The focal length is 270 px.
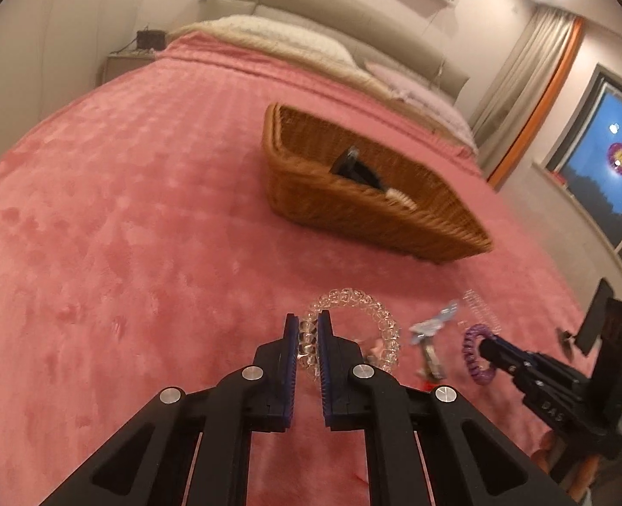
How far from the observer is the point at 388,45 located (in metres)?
1.291

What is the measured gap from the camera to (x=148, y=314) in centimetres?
12.6

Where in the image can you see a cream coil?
(402,197)

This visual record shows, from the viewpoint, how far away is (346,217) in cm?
22.5

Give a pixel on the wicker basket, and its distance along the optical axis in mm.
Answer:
[396, 225], 230 mm

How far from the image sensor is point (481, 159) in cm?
185.0

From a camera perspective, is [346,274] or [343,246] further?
[343,246]

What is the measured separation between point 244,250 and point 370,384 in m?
0.143

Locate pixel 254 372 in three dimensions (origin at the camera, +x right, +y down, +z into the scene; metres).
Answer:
(-0.018, 0.038, 0.077)

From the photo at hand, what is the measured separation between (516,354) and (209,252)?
25.7cm

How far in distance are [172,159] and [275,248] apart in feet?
0.483

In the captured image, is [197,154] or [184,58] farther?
[184,58]

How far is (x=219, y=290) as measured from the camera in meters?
0.159

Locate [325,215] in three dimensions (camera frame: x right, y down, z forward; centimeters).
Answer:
(1.3, -3.2, 22.5)

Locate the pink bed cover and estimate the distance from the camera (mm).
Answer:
(115,228), 151 mm

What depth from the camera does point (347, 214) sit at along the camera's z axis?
0.222 metres

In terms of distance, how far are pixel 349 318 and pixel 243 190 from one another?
15.1 cm

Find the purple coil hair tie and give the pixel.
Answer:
[472, 355]

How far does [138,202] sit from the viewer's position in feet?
0.579

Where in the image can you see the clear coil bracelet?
(352,330)

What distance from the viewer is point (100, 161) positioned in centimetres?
18.6
